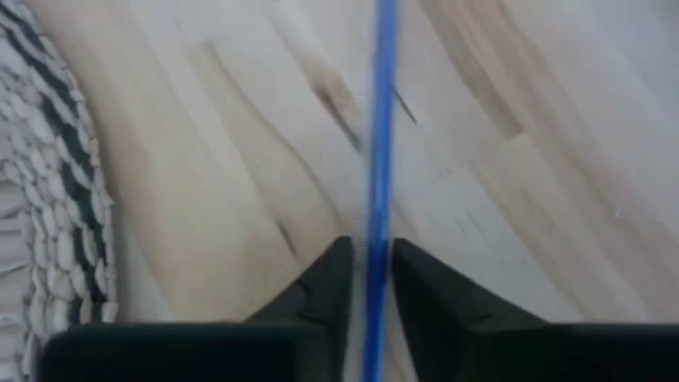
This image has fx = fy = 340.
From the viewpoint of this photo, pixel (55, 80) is 106 millimeters away.
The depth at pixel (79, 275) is 92 millimeters.
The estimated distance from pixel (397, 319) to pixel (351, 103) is 64 millimeters.
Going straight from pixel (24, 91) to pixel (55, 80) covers 9 millimeters.
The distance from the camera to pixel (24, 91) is 104 millimeters.
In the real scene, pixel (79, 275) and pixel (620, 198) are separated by 152 millimeters, point to point.
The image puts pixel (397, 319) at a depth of 97 millimeters.
